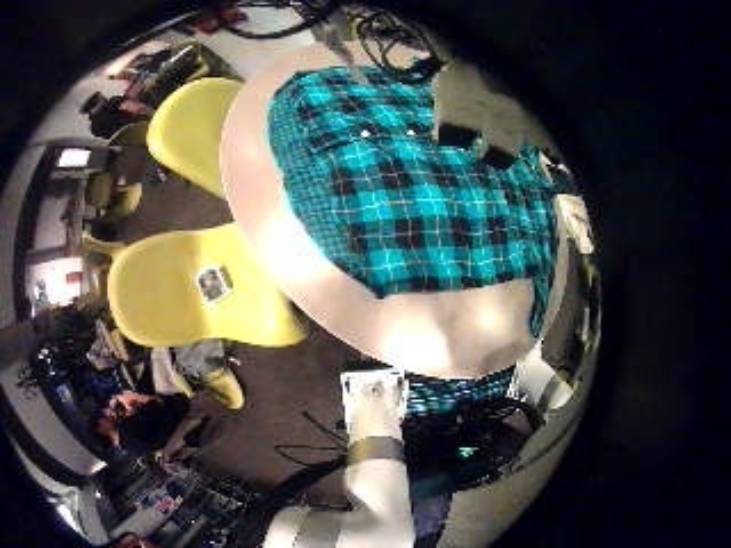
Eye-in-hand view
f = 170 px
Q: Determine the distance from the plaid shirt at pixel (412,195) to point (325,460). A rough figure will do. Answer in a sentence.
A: A string stretched from the plaid shirt at pixel (412,195) to point (325,460) would measure 206 cm.
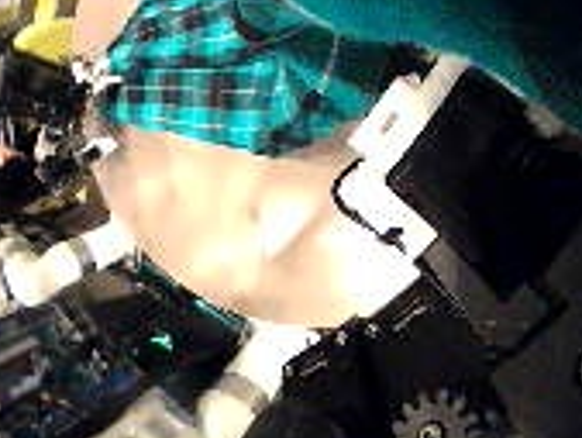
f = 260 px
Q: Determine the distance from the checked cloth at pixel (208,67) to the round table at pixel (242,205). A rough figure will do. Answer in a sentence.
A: A string stretched from the checked cloth at pixel (208,67) to the round table at pixel (242,205) would measure 19 cm.
